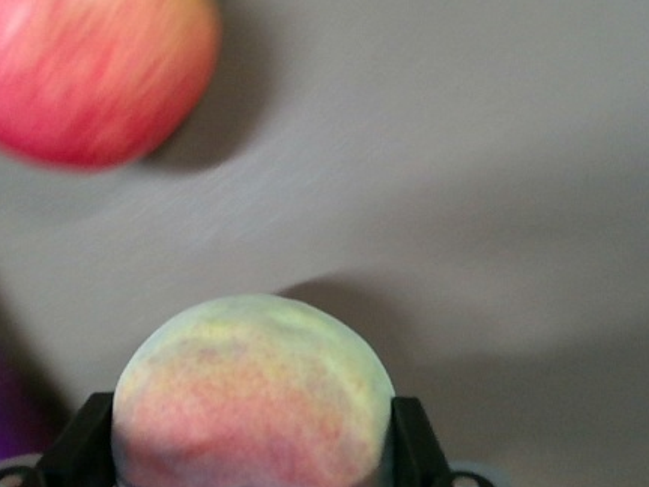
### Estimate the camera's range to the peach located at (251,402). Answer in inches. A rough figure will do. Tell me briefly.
Approximately 5 in.

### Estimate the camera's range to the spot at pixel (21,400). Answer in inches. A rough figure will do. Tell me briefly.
Approximately 8 in.

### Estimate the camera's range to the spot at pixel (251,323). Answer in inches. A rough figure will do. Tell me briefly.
Approximately 6 in.

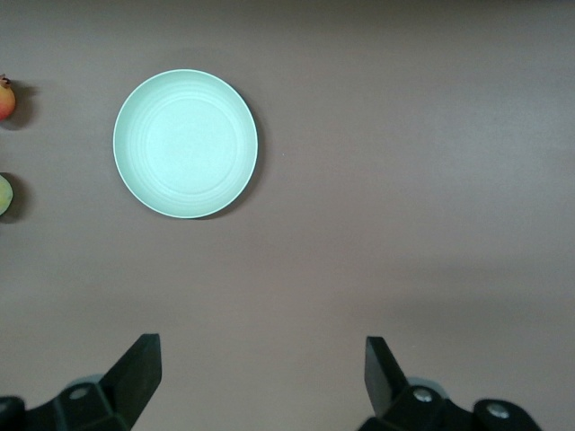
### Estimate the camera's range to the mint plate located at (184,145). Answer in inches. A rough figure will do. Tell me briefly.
Approximately 22 in.

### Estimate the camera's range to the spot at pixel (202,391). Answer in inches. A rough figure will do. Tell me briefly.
Approximately 24 in.

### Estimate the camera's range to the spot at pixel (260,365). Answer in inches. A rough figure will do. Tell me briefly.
Approximately 23 in.

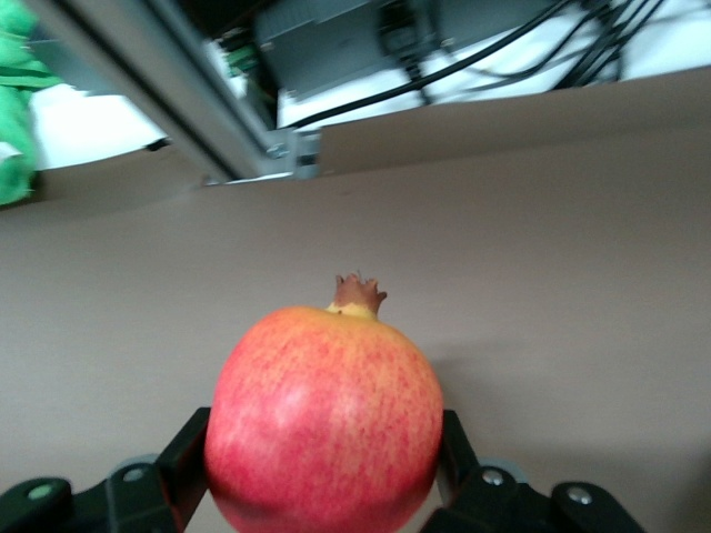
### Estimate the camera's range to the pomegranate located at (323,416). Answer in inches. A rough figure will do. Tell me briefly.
Approximately 4 in.

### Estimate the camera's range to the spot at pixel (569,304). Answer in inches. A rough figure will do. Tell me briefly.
Approximately 9 in.

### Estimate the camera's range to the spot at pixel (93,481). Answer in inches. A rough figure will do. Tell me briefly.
Approximately 11 in.

